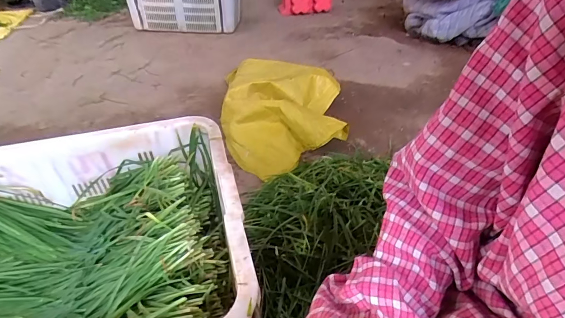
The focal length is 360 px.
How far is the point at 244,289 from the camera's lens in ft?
1.38

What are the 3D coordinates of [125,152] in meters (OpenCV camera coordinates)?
(-0.318, -0.013, 0.724)

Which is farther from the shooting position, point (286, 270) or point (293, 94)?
point (293, 94)

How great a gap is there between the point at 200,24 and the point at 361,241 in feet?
5.25

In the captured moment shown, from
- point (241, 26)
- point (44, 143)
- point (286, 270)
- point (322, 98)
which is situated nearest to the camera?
point (44, 143)

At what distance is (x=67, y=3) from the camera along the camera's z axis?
232.4 cm

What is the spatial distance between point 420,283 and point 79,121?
58.68 inches

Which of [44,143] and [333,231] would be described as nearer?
[44,143]

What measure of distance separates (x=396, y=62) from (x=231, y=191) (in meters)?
1.43

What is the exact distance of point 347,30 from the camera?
2.05 m

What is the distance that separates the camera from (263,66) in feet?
4.42

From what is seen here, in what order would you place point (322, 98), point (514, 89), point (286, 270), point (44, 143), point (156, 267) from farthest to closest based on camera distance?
point (322, 98) > point (286, 270) > point (44, 143) > point (156, 267) > point (514, 89)

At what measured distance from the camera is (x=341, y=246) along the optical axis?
79.0 centimetres

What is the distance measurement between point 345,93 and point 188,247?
44.47 inches

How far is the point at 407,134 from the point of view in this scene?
4.211 feet

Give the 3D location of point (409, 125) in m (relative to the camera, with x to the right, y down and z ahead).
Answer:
(0.468, -0.123, 1.316)

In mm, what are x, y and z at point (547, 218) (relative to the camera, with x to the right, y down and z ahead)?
(157, 35, 212)

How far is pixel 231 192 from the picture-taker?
556 millimetres

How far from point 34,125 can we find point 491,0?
2.08m

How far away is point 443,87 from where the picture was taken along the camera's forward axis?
1.57 m

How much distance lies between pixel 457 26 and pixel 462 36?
0.186ft

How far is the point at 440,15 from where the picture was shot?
1.80 m

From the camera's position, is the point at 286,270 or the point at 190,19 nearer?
the point at 286,270
